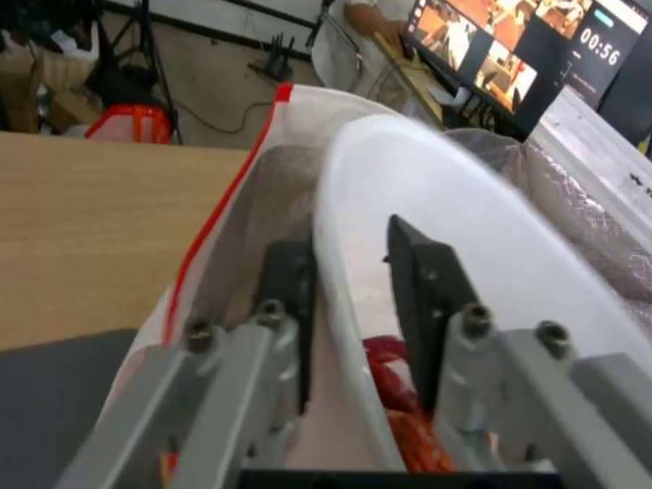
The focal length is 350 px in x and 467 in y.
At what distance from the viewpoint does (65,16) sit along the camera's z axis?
5.679ft

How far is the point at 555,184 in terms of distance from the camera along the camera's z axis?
0.243 m

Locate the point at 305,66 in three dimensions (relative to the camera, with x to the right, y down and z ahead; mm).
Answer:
(-178, -1146, 2998)

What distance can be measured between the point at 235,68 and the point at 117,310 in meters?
2.422

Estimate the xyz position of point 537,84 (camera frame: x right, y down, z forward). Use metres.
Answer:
(0.663, -0.377, 1.085)

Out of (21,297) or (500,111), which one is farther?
(500,111)

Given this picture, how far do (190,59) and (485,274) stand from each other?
2.568 metres

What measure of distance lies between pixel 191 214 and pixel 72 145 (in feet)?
0.584

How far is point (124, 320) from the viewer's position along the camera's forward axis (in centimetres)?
38.5

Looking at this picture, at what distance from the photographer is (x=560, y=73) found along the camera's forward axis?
3.479 ft

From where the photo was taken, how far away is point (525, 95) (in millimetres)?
1101

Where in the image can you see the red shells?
(401, 400)

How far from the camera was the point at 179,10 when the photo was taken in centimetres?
244.0

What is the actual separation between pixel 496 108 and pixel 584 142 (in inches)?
40.04

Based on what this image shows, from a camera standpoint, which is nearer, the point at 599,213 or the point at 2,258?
the point at 599,213

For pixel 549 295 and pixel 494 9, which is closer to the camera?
pixel 549 295

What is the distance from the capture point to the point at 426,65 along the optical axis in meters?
1.439

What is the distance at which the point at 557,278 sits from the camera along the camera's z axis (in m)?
0.203
